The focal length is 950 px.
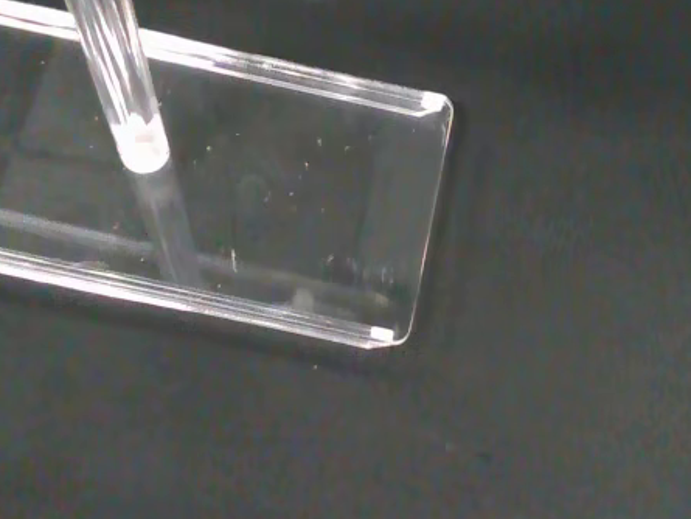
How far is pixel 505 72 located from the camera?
13.82 inches

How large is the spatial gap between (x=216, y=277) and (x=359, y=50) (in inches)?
4.11

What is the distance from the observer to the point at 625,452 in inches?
11.64

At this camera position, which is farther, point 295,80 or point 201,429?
point 295,80

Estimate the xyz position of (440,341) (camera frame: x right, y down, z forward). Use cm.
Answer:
(3.1, 2.7, 30.7)

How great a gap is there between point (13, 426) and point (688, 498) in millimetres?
205

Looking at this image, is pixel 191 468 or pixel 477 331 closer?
pixel 191 468

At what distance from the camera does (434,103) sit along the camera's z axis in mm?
340

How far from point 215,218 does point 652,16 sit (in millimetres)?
189

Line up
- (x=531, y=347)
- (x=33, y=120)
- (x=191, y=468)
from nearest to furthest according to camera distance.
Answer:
(x=191, y=468) < (x=531, y=347) < (x=33, y=120)

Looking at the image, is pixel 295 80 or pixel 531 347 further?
pixel 295 80

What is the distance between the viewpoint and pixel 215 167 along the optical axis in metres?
0.326

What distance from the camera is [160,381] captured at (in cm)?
29.8

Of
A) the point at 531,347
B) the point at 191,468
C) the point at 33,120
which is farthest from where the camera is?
the point at 33,120

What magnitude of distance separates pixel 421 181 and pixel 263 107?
0.062 m

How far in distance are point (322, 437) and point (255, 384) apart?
0.088 feet

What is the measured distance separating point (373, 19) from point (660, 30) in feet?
0.368

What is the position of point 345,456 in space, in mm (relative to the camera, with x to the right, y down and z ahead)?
(0, 60, 291)

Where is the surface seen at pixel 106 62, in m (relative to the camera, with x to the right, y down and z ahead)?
(-0.066, -0.054, 0.266)

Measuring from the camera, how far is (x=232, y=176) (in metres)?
0.325

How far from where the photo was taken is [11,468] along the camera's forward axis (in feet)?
0.937

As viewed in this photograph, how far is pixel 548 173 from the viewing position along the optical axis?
1.097 ft

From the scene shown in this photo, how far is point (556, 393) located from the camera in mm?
302
